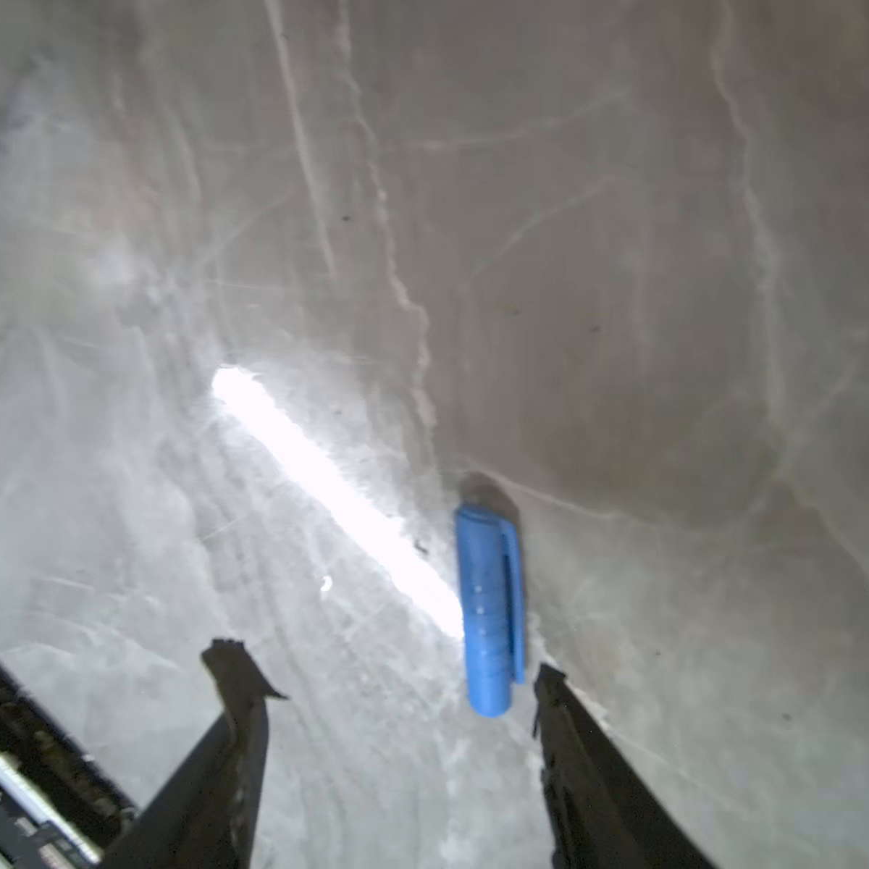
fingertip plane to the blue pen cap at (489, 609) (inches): 1.5
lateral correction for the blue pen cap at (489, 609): right
